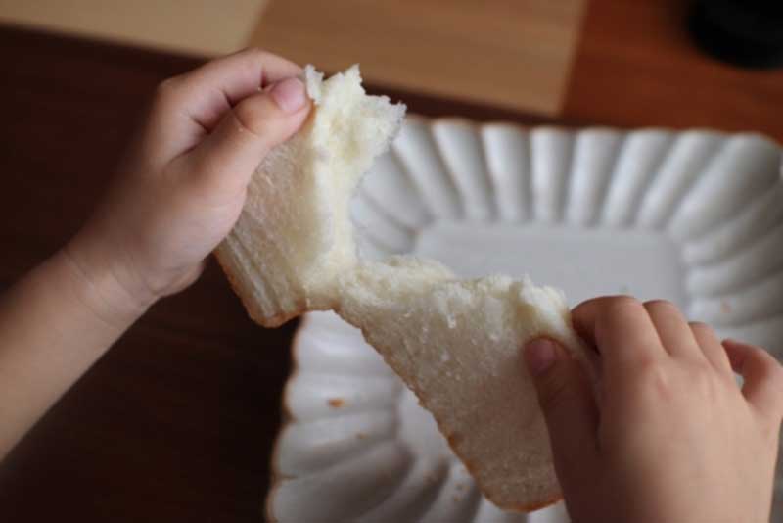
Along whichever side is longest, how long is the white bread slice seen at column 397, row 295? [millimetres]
130 millimetres
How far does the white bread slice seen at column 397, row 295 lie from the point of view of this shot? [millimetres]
352 millimetres
